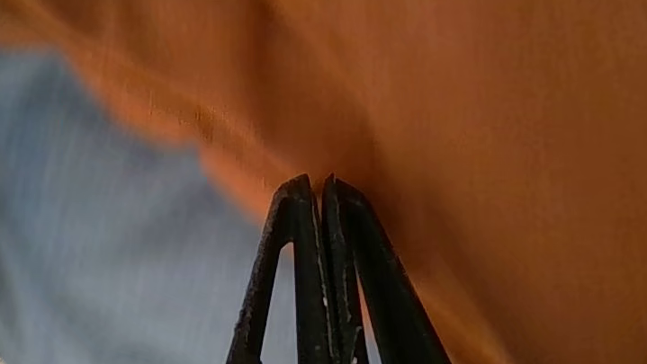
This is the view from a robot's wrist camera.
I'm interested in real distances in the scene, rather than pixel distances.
Prompt: So how far is pixel <44, 169> from pixel <94, 199>? Round it. Say it as you would aloud.
Response: two centimetres

Prompt: Is pixel <151, 208> nearer to the point the photo was taken from than pixel <307, 82>?
Response: no

Prompt: Need depth of pixel <94, 199> from the camera. Round it. Say it as you would aloud.
Response: nineteen centimetres

Prompt: Less than 7 centimetres between the lens and pixel <256, 64>?
Response: no

Prompt: what is distance of pixel <77, 279> to the camera
Round it. Say it as you would aloud.
Response: twenty centimetres

Prompt: What's the z-distance of pixel <80, 154> from the camera? Round it. Say it as you would aloud.
Response: eighteen centimetres

Prompt: So how far away from us is pixel <44, 169> in this picture? Round it. Say it as you would aloud.
Response: nineteen centimetres

